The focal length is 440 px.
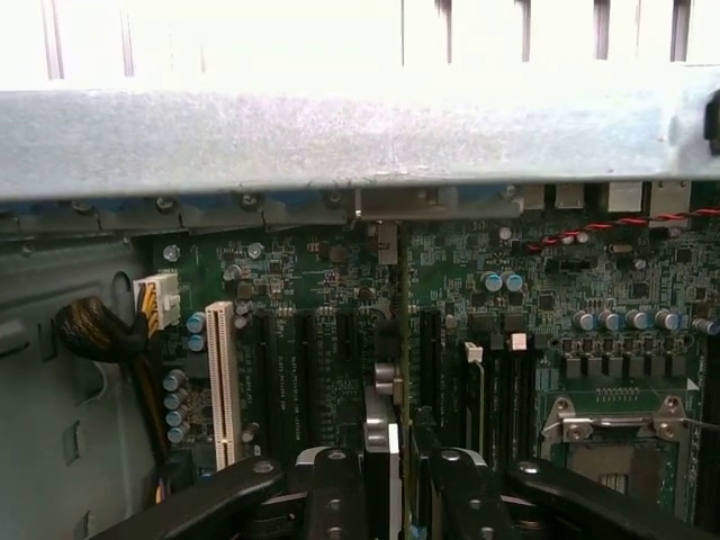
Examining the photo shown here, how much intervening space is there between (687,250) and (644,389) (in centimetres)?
7.2

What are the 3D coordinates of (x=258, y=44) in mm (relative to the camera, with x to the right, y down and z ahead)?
(-50, -116, 221)

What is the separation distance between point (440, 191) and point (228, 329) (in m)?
0.142

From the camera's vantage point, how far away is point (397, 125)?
64 mm

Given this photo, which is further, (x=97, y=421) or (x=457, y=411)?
(x=457, y=411)

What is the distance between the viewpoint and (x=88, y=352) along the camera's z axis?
15.5cm

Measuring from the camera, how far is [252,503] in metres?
0.087

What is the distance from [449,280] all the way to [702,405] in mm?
145

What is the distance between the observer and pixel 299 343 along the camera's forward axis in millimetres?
219

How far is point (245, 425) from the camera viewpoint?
22.5cm

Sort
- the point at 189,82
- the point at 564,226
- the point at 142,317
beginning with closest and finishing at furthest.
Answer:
the point at 189,82, the point at 142,317, the point at 564,226

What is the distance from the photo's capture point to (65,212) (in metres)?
0.105

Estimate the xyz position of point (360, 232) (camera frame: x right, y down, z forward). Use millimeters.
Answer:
(1, -21, 215)

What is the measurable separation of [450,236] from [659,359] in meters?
0.119

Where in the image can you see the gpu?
[403, 371]

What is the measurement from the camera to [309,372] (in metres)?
0.221

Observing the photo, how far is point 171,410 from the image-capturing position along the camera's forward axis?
223 mm

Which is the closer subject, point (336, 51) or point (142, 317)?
point (142, 317)
